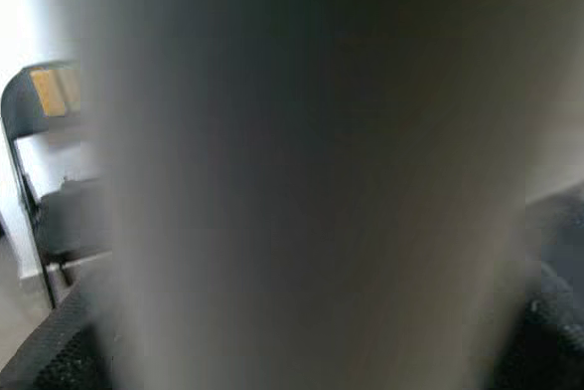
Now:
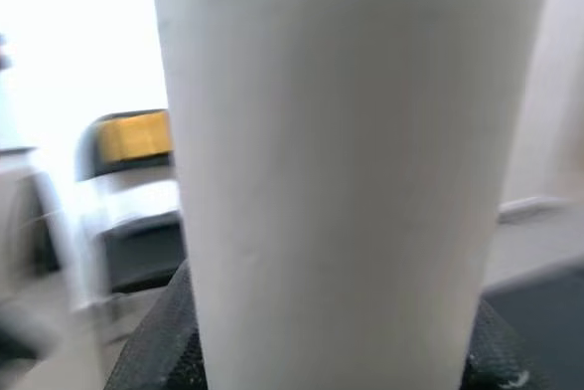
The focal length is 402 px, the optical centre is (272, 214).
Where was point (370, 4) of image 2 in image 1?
out of view
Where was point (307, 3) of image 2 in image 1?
out of view
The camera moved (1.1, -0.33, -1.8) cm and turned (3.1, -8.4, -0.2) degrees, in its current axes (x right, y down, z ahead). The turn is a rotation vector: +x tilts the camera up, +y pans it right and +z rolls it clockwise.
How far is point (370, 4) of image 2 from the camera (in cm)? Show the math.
In image 1: out of view, so can't triangulate
Depth by eye ≈ 3.9 cm
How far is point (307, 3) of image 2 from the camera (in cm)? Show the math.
In image 1: out of view, so can't triangulate
Depth by eye ≈ 4.0 cm
